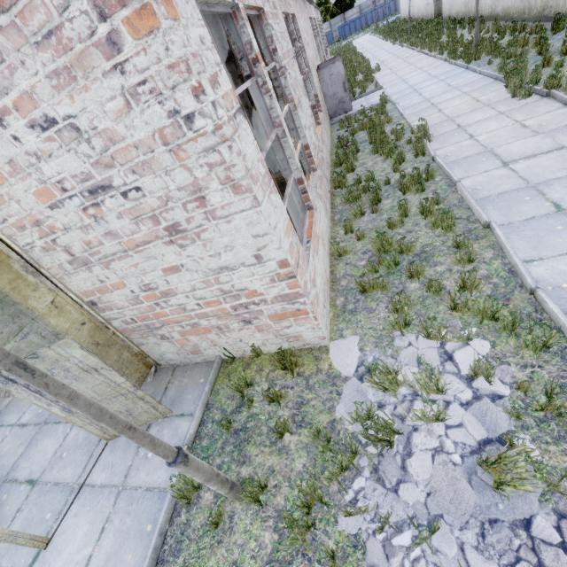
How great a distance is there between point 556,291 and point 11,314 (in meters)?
7.23

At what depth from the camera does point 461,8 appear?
20078 mm

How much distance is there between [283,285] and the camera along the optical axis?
376 centimetres

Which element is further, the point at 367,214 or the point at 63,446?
the point at 367,214

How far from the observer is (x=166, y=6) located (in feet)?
6.81

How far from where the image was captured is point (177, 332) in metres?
4.80

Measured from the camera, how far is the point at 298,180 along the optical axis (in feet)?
17.4

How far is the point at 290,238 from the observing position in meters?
3.72

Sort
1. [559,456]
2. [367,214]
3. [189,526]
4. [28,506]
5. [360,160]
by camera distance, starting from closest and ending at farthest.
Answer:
[559,456] → [189,526] → [28,506] → [367,214] → [360,160]

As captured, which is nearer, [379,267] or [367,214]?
[379,267]

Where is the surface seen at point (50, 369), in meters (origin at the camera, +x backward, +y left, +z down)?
(-3.56, 2.93, 1.08)

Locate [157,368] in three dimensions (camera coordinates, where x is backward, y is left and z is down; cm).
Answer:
(-569, 253, 172)

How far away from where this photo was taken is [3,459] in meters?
5.56

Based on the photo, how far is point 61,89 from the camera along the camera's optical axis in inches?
97.7

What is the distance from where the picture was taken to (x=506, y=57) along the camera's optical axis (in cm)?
1071

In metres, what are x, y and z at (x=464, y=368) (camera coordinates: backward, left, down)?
(-3.45, -2.21, 1.04)

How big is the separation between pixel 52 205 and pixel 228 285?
2243mm

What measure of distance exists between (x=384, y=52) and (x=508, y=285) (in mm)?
28129

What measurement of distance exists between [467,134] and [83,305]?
9.93m

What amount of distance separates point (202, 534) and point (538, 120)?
416 inches

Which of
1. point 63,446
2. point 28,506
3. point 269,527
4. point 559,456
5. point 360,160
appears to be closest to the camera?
point 559,456

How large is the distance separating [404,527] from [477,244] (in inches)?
168

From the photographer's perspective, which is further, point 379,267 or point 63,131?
point 379,267
